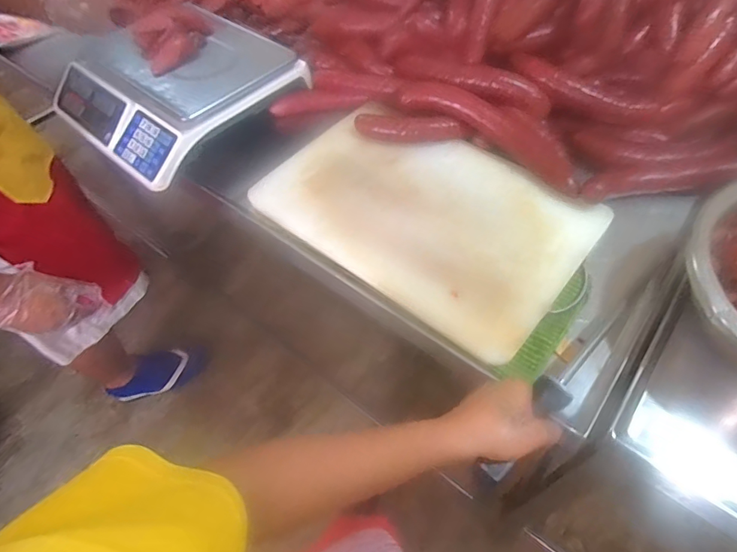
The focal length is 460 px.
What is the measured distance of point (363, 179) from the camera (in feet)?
2.216

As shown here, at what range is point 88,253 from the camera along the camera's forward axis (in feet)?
3.343

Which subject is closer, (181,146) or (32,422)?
(181,146)

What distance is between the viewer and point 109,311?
101.0cm

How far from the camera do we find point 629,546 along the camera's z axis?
111.9cm

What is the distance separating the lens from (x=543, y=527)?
45.93 inches

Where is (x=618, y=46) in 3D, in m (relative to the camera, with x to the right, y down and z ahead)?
(0.366, -0.337, 0.661)

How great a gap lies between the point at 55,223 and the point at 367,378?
0.896 metres

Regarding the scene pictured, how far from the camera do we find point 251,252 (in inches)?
62.62

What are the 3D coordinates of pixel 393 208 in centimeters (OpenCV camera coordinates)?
(3.6, -9.6, 64.4)

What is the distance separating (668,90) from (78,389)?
1.708 m

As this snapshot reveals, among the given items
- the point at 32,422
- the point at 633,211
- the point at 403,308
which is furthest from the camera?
the point at 32,422

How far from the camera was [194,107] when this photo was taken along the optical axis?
706 millimetres

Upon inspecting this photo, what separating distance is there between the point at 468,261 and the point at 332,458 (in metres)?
0.317

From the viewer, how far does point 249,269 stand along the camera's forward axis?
1.570m

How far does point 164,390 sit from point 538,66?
134.0 centimetres

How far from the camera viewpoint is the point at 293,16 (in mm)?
963

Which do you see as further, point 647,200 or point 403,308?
point 647,200

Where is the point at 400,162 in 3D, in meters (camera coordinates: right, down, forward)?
(0.049, -0.172, 0.692)

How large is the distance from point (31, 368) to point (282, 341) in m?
0.882

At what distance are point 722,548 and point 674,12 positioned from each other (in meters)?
1.195

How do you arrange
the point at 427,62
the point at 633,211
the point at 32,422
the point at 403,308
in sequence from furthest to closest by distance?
the point at 32,422 > the point at 427,62 > the point at 633,211 > the point at 403,308

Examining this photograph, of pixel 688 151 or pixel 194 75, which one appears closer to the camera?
pixel 688 151
